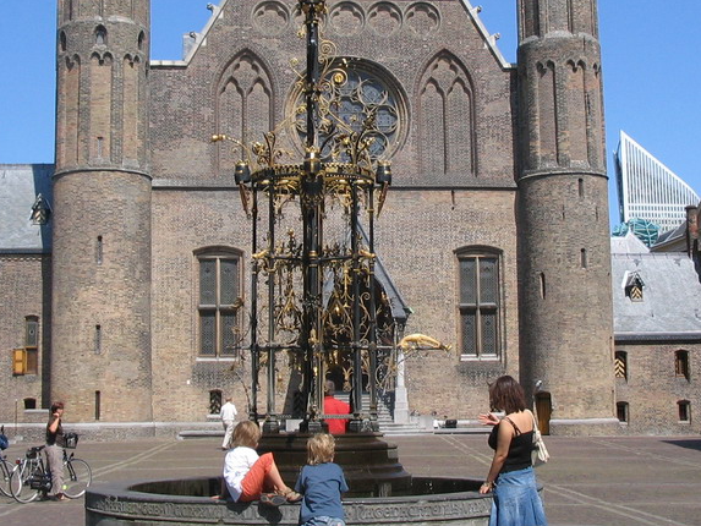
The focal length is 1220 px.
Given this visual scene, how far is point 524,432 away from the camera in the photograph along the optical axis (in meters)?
9.43

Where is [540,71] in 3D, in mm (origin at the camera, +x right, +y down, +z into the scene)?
(6364, -6427, 40829)

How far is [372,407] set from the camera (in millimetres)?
12614

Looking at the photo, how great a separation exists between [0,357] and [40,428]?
2808 mm

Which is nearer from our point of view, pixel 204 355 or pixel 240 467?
pixel 240 467

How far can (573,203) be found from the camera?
132 ft

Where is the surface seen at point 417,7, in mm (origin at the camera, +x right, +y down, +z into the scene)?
(2345, -8887, 42245)

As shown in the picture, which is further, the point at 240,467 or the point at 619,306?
the point at 619,306

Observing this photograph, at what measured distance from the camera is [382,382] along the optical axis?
39151 mm

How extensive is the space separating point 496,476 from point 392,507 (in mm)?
913

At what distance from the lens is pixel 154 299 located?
131 feet

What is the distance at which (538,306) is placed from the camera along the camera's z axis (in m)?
40.1

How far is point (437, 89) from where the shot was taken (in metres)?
42.0

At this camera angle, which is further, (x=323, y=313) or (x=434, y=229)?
(x=434, y=229)

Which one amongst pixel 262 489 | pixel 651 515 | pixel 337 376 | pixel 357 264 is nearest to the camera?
pixel 262 489

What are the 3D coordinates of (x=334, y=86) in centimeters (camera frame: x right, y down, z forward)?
(-16, -176, 1208)

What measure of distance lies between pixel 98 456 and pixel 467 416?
14643mm

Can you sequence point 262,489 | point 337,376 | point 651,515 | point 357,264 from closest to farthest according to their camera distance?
point 262,489
point 357,264
point 651,515
point 337,376

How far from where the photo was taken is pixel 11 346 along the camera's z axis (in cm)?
4006

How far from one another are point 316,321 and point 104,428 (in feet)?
91.5

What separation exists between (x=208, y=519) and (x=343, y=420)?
235 inches

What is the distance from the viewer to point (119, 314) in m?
38.4

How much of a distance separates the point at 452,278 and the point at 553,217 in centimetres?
391
